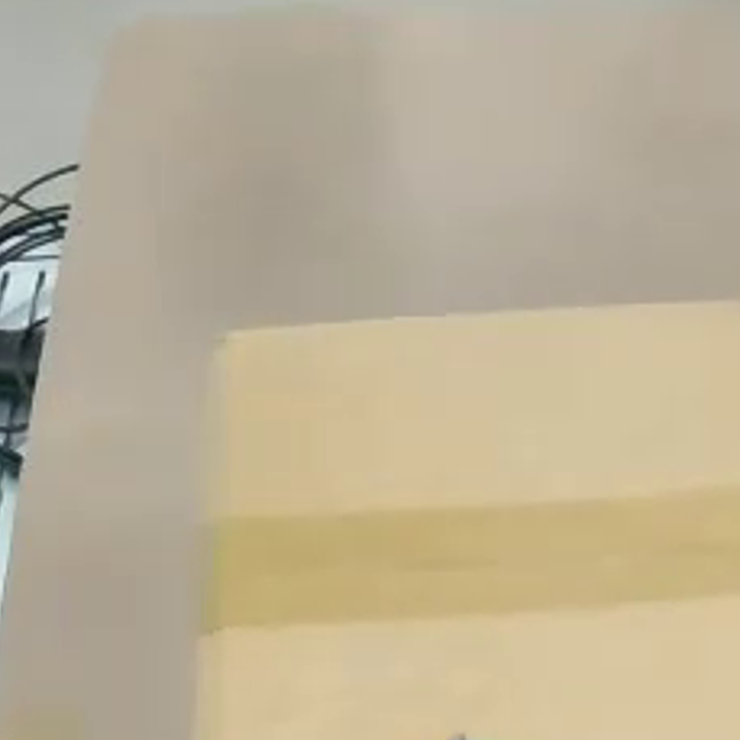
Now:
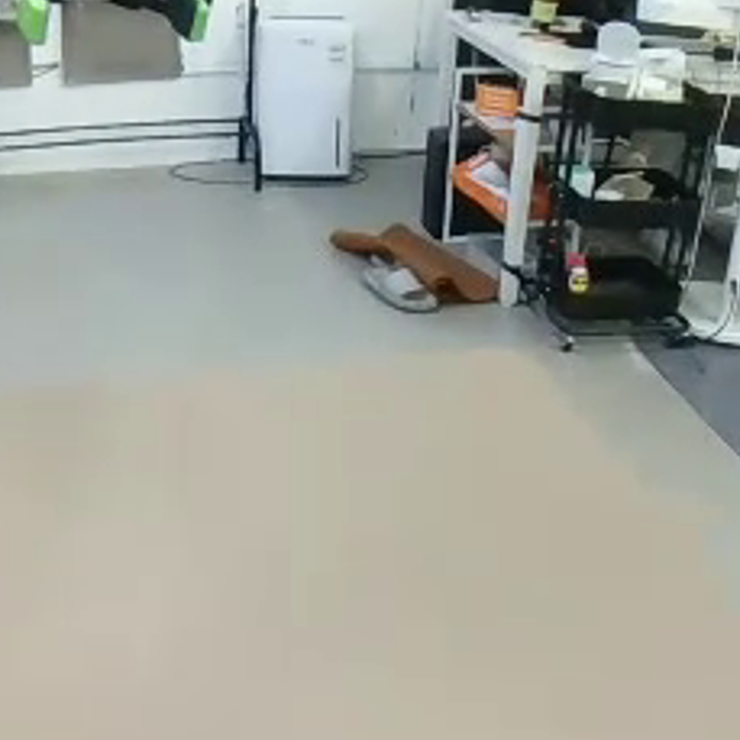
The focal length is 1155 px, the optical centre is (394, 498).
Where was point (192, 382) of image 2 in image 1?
[471, 23]
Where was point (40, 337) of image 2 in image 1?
out of view
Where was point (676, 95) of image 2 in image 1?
out of view
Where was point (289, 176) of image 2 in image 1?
out of view
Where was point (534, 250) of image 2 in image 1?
out of view
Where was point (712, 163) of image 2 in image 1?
out of view
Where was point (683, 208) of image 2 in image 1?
out of view
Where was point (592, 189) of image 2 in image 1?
out of view
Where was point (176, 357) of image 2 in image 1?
out of view
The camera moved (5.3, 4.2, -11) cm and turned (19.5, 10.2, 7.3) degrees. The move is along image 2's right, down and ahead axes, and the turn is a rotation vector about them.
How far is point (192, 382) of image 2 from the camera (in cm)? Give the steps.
In image 1: (471, 23)
Lens distortion: too large to triangulate
Estimated depth ≈ 99.3 cm
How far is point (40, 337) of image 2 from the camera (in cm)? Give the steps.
In image 1: out of view, so can't triangulate
Estimated depth ≈ 294.6 cm
